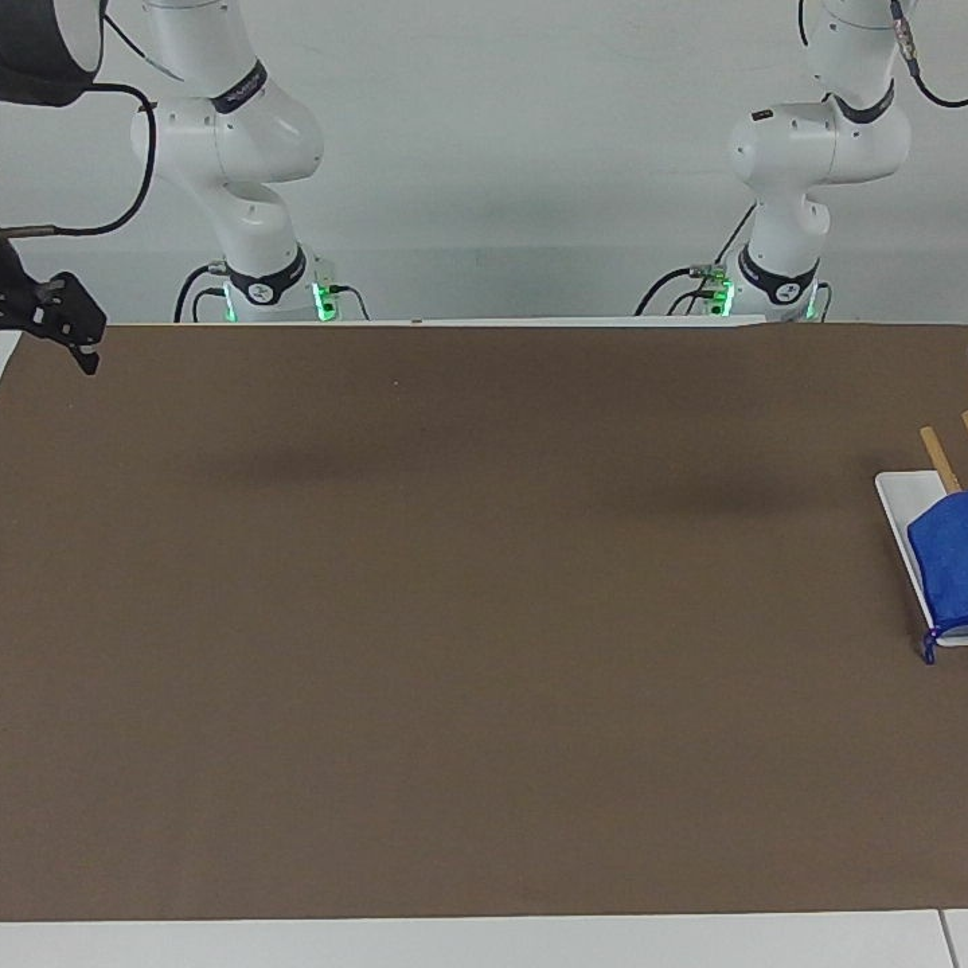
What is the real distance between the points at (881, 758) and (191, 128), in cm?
112.6
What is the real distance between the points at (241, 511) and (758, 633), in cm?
65.1
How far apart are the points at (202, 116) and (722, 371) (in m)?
0.783
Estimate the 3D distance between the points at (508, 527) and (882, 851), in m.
0.534
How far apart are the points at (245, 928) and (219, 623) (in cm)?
32.5
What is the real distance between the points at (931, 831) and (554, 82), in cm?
140.3
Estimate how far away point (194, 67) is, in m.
1.004
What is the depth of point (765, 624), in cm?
96.5
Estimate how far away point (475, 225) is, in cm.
184.2
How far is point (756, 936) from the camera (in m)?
0.775
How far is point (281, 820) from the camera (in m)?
0.826
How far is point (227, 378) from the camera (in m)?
1.174
